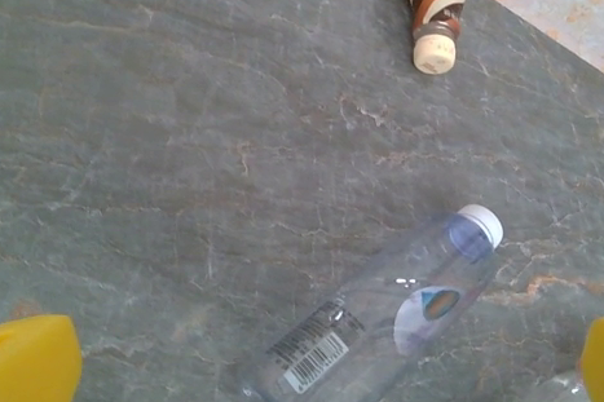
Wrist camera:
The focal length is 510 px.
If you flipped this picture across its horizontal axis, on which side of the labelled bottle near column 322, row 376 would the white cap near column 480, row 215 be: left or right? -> right
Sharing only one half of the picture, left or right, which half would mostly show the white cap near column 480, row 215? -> right
